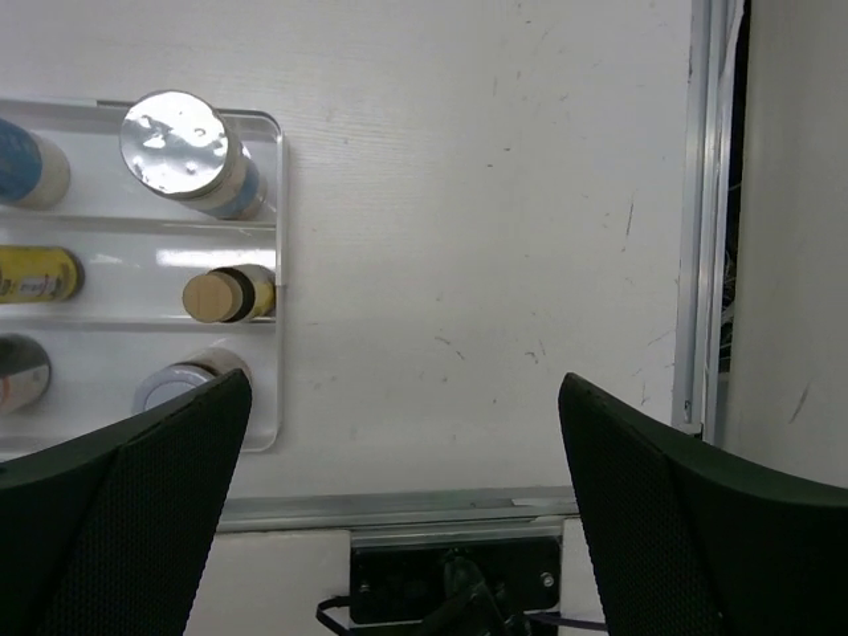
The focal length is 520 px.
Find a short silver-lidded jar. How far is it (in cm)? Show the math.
Pixel: (180, 149)
Opposite edges: (159, 194), (227, 126)
Size in the image = sqrt((227 - 159)^2 + (194 - 126)^2) = 96 px
Physical size ≈ 5.4 cm
Distance = focal length * physical size / size in the image = 520 * 5.4 / 96 = 29.2 cm
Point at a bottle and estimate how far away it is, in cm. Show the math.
Pixel: (36, 274)
Opposite edges: (41, 247), (41, 301)
Size in the image = 301 - 247 = 54 px
Physical size ≈ 3.9 cm
Distance = focal length * physical size / size in the image = 520 * 3.9 / 54 = 37.6 cm
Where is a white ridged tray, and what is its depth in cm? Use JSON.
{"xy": [139, 244], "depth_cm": 42.2}
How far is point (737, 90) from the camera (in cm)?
52.0
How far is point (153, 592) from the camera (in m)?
0.098
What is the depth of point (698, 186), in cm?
50.6
